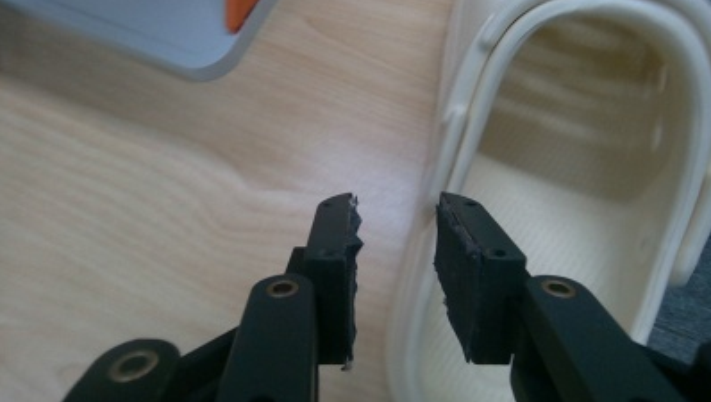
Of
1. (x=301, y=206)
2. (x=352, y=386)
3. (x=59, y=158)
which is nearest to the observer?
(x=352, y=386)

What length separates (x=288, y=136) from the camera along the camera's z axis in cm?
21.7

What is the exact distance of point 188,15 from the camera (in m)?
0.238

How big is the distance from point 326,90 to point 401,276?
11.3 centimetres

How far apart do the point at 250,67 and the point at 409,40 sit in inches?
3.76

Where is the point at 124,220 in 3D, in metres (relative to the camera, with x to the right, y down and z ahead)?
(-0.126, 0.011, 0.213)

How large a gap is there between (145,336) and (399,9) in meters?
0.228

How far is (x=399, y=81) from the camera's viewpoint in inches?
8.66

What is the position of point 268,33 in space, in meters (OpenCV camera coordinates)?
(-0.053, -0.103, 0.239)

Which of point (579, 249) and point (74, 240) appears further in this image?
point (74, 240)

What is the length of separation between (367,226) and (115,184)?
0.144 meters

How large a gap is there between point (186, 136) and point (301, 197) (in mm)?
79

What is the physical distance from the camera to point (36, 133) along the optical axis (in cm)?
23.6

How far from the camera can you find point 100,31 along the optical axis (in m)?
0.242

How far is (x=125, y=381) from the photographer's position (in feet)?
0.175

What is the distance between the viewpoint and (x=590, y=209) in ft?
0.621

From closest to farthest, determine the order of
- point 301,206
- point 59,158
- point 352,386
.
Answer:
point 352,386
point 301,206
point 59,158

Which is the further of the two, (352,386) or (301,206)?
(301,206)

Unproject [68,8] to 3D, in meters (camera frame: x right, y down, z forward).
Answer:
(-0.184, -0.124, 0.253)

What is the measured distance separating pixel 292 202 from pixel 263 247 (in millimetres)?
27

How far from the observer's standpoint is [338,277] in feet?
0.251

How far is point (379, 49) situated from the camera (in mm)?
228

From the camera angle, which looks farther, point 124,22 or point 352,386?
point 124,22
